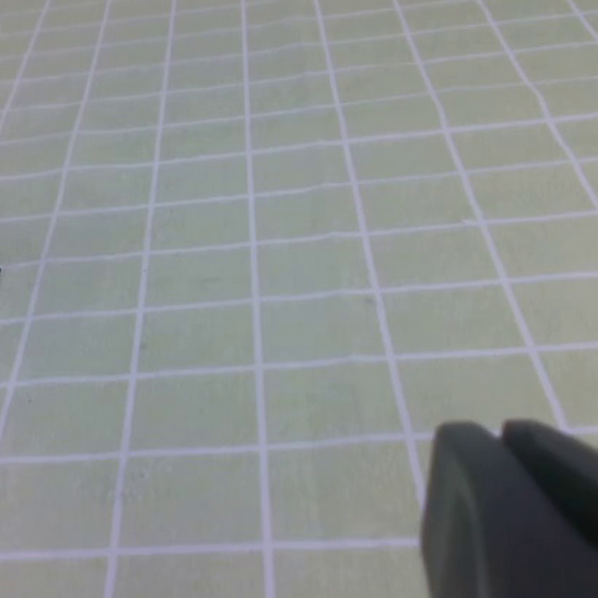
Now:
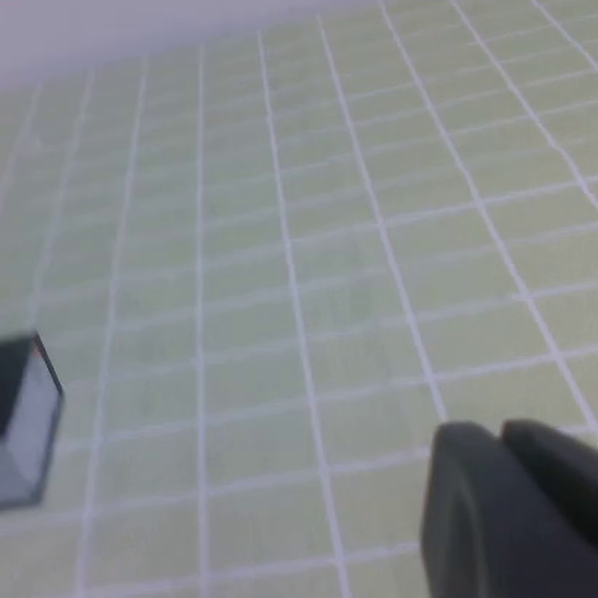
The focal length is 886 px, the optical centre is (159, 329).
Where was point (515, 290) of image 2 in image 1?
[471, 215]
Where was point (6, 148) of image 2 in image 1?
out of view
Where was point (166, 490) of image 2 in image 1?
[96, 373]
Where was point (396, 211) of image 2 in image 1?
[362, 130]
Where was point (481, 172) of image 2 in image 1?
[451, 101]
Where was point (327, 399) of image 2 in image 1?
[271, 300]
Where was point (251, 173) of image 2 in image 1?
[218, 79]
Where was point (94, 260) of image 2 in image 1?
[46, 146]
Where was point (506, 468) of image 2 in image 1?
on the gripper
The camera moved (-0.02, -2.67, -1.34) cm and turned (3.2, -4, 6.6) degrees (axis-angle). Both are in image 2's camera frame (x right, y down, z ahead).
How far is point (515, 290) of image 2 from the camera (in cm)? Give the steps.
In image 1: (471, 215)
Lens distortion: small
Without the rotation = (471, 215) rotated by (-3.2, 4, -6.6) degrees = (527, 223)
Parallax in y = 223 − 290 = -67 px
Pixels from centre = 223 − 329 = -106 px
Depth = (focal length × move down − pixels from centre × move ahead) ÷ parallax = (886 × (-2.67) − (-106) × (-1.34)) ÷ (-67) = (-2365.62 − 142.04) ÷ (-67) = -2507.66 ÷ (-67) = 37.4 cm
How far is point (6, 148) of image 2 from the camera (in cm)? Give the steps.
In image 1: out of view, so can't triangulate
Estimated depth ≈ 67.7 cm
